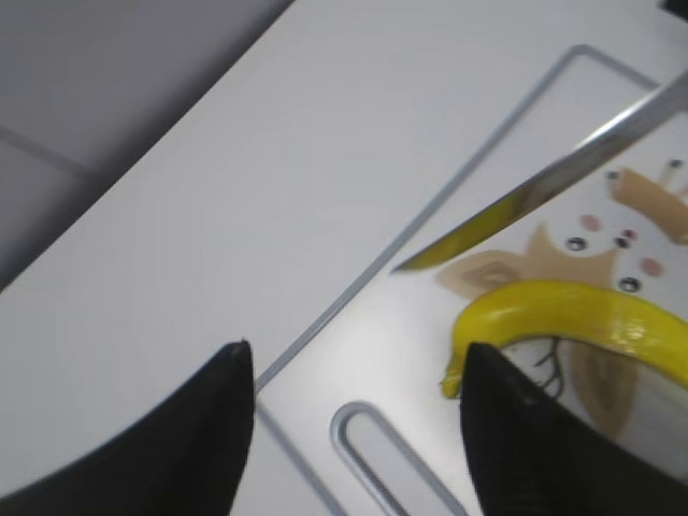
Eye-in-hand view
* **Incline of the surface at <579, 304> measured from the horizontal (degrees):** 8
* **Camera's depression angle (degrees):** 69
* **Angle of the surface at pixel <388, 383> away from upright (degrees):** 90
